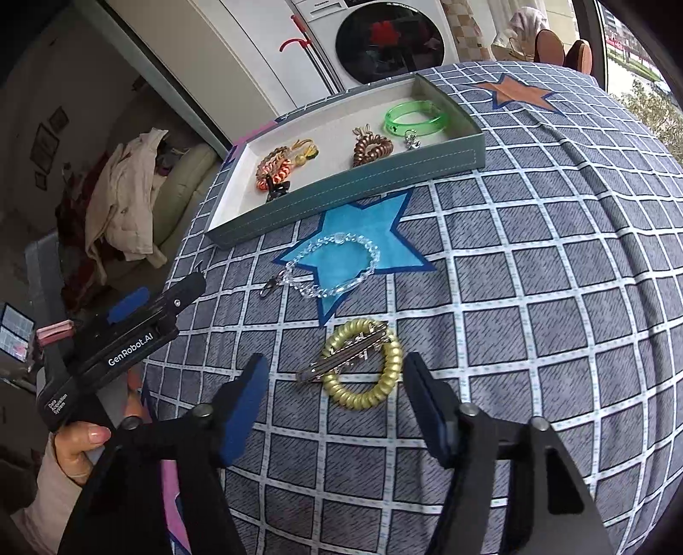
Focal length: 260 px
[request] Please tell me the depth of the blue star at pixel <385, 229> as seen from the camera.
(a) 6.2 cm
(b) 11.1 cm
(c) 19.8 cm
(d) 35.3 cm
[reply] (c) 19.8 cm
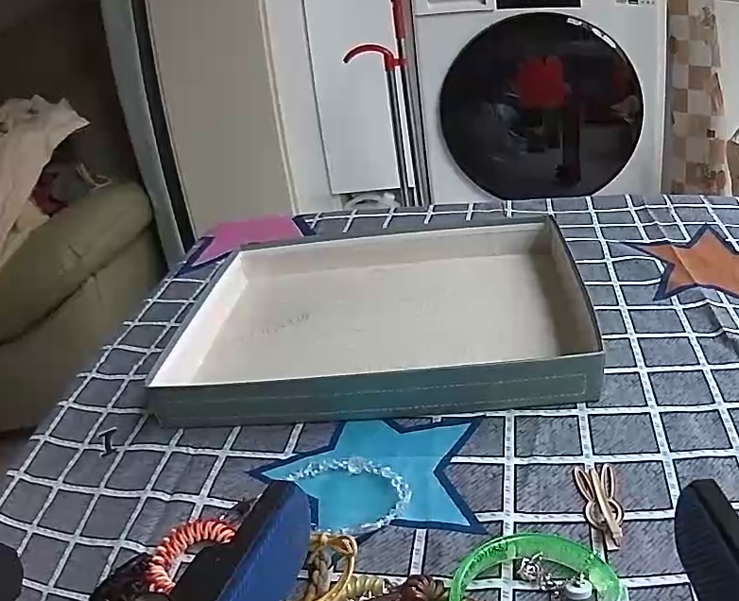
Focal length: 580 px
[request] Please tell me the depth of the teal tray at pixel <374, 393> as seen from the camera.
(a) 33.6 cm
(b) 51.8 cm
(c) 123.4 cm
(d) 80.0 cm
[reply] (a) 33.6 cm
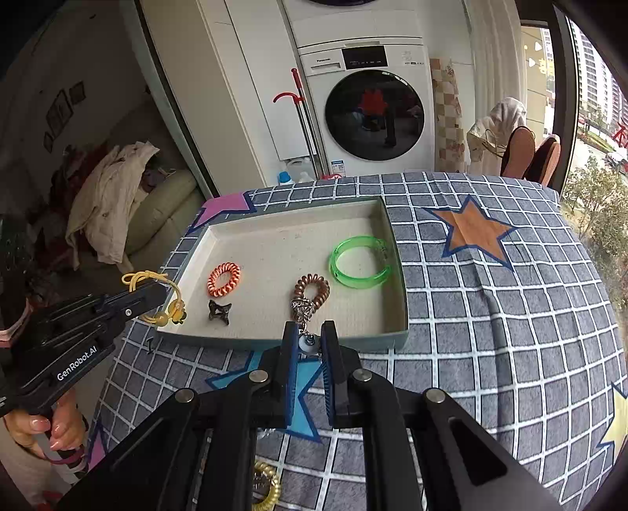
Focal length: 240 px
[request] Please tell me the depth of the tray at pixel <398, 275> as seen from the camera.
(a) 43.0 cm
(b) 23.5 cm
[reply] (b) 23.5 cm
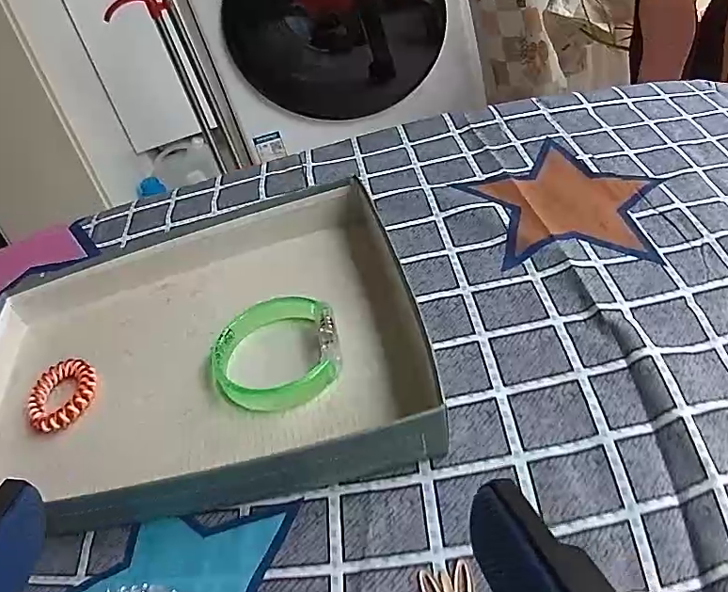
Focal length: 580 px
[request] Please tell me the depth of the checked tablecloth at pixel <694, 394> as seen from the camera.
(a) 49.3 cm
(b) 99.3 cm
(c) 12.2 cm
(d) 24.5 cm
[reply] (d) 24.5 cm
